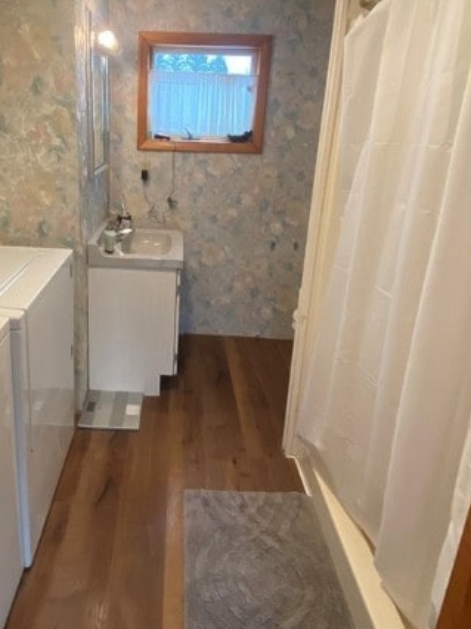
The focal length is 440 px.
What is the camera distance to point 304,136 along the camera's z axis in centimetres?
296

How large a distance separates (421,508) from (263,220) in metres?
2.13

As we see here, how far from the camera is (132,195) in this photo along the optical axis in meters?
2.94

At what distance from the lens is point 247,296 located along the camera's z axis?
3341 mm

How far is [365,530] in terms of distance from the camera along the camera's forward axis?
5.61 feet

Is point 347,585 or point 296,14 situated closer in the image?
point 347,585

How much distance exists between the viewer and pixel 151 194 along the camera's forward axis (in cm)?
296

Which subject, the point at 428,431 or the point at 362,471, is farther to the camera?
the point at 362,471

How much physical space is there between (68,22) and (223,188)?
155cm

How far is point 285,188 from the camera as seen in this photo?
10.1ft

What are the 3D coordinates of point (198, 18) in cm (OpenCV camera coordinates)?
(-24, -189, 257)

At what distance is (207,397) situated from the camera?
9.03ft

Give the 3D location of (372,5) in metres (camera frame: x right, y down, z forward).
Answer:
(0.50, -1.15, 1.59)

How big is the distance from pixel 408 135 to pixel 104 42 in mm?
1661

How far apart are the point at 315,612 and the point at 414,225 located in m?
1.31

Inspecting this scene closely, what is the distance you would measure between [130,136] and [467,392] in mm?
2433

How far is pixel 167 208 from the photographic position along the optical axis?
3010mm

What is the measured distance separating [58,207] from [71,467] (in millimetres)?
1209

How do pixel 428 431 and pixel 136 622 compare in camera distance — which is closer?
pixel 428 431

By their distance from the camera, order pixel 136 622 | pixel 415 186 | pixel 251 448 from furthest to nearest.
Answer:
pixel 251 448
pixel 136 622
pixel 415 186

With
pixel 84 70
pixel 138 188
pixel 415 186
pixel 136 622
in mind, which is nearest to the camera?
pixel 415 186

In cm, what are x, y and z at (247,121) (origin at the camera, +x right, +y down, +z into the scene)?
(6, -132, 291)

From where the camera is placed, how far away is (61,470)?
6.67 ft
